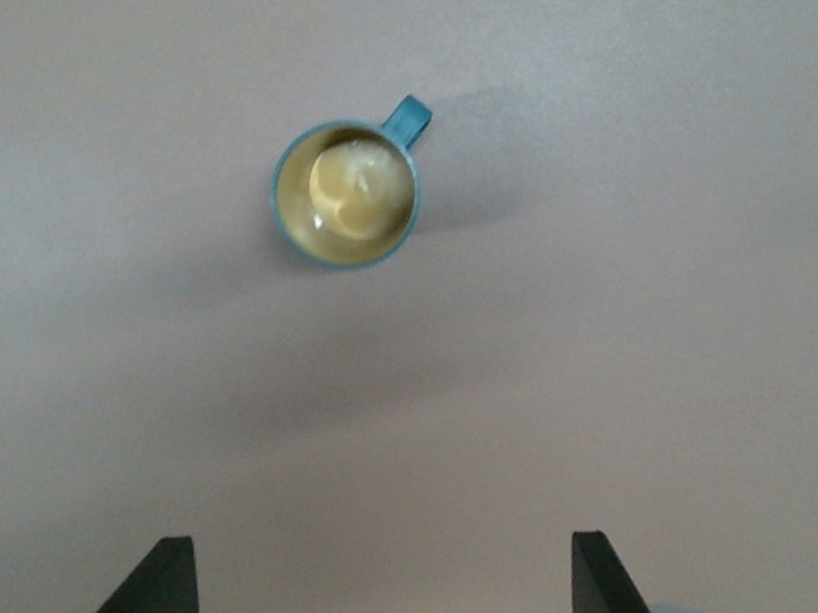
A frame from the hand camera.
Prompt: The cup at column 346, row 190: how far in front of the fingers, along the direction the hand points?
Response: Still 30.3 cm.

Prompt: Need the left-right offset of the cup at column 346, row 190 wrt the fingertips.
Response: From here, 4.5 cm left.

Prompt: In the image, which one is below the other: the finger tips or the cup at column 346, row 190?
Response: The finger tips appear below the cup at column 346, row 190 in the image.

